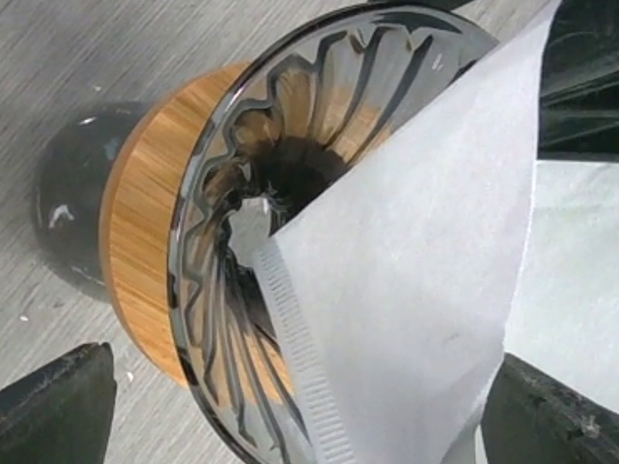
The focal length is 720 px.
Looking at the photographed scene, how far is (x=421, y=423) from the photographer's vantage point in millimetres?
123

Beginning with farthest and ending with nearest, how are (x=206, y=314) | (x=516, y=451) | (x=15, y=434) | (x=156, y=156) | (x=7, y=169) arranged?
(x=7, y=169), (x=156, y=156), (x=206, y=314), (x=516, y=451), (x=15, y=434)

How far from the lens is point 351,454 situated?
0.13m

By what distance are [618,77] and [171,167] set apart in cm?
10.8

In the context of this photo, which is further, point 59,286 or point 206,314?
point 59,286

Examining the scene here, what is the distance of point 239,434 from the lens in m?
0.14

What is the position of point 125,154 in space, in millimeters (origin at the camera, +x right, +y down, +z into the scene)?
(-47, -20, 186)

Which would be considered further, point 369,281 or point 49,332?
point 49,332

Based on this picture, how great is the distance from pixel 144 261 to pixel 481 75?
10.0 centimetres

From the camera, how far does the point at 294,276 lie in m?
0.15

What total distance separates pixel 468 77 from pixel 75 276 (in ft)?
0.77

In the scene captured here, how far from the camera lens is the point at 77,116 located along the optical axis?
1.026 feet

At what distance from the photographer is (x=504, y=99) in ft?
0.39

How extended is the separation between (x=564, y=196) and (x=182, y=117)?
0.317 feet

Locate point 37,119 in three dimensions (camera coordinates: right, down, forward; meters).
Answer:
(-0.114, -0.047, 0.305)

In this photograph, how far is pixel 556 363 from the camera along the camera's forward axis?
0.15 m

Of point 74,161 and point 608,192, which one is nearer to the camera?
point 608,192

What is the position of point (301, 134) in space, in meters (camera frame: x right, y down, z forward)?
(-0.002, -0.022, 0.167)

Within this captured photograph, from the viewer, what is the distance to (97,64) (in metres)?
0.32

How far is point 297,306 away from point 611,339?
0.07 metres

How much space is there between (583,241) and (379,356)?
0.185 feet

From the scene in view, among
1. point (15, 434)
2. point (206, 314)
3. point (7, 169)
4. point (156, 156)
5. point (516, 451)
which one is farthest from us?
point (7, 169)

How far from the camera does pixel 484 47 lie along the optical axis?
16.5cm
